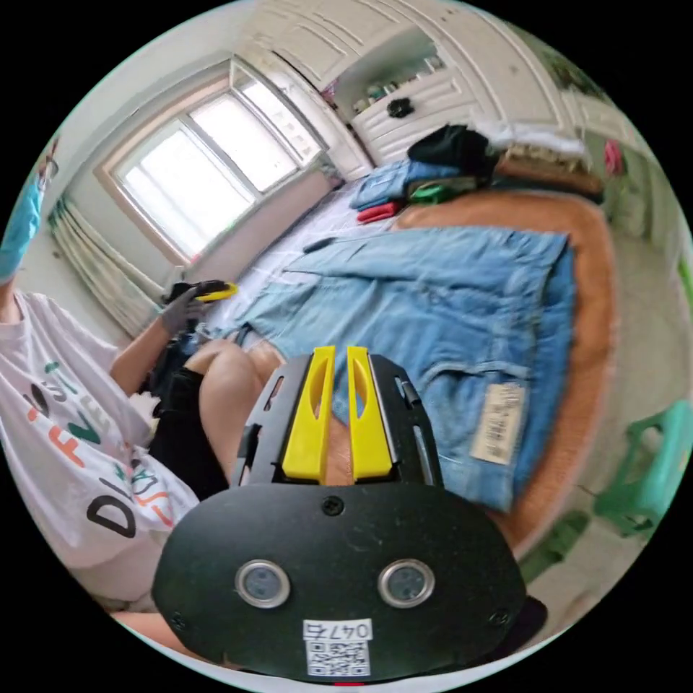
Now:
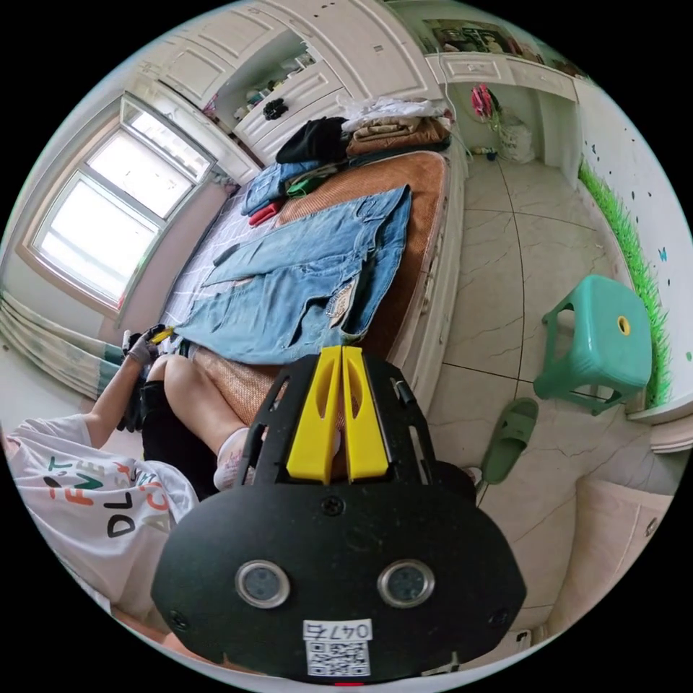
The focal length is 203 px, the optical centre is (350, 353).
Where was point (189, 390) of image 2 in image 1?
[228, 395]
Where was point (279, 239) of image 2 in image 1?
[391, 244]
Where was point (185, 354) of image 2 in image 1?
[241, 343]
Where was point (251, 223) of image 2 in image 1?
[359, 219]
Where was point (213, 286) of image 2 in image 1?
[297, 274]
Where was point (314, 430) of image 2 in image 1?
moved
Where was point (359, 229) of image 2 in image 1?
[513, 269]
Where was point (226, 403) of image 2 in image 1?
hidden
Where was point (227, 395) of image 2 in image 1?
hidden
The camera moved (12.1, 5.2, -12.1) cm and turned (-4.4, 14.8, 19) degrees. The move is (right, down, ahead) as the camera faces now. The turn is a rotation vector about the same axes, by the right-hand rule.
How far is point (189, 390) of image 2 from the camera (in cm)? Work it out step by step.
Match in image 1: (228, 395)
Lens distortion: too large to triangulate
Depth ≈ 40.8 cm
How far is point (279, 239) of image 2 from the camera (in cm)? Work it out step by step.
Match in image 1: (391, 244)
Lens distortion: too large to triangulate
Depth ≈ 62.1 cm
